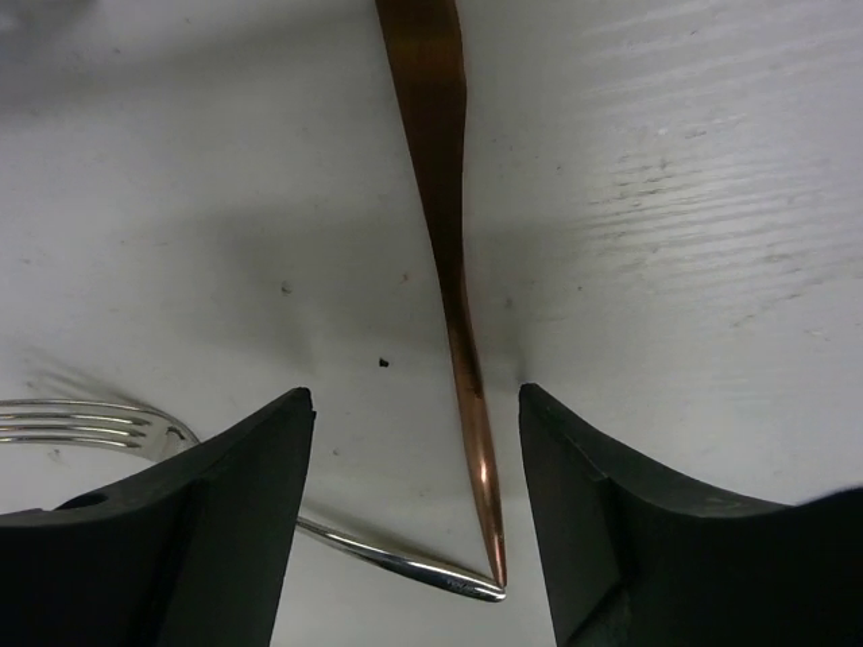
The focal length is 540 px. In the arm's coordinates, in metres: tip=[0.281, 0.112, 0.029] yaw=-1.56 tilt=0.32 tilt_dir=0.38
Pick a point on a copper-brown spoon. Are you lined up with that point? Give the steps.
Copper-brown spoon: pixel (421, 27)
Going straight down, the gripper lands at: (419, 380)
Error right in the image ≈ 0.004 m
Error up in the image ≈ 0.090 m
Image right, in the arm's axes = (cos(yaw), sin(yaw)) = (cos(-1.56), sin(-1.56)) = (0.011, -1.000)
Image up, in the arm's axes = (-sin(yaw), cos(yaw)) = (1.000, 0.011)
Move = error right × image right + error up × image up = 0.004 × (0.011, -1.000) + 0.090 × (1.000, 0.011) = (0.090, -0.003) m
Target = tip + move = (0.281, 0.112) + (0.090, -0.003) = (0.371, 0.109) m
Distance to move = √(0.090² + (-0.003)²) = 0.090 m
Lined up (within 0.02 m)? 0.090 ≥ 0.02, so no
